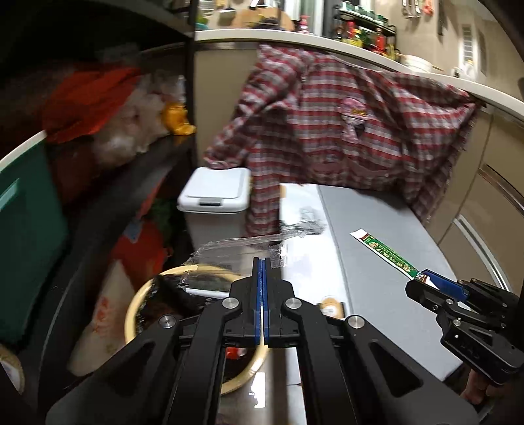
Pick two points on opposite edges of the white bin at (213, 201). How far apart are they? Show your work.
Actual size ≈ 18.9 cm
Edges: (177, 207), (246, 209)
Apparent size = √((246 - 177)² + (209 - 207)²) = 69 px
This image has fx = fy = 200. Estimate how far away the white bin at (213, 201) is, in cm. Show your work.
Distance = focal length × actual size / apparent size = 200 × 18.9 / 69 = 54.8 cm
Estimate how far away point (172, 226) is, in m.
0.76
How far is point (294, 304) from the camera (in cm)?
7.7
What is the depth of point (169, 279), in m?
0.35
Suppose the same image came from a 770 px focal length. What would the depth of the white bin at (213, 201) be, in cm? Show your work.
Distance = focal length × actual size / apparent size = 770 × 18.9 / 69 = 210.9 cm
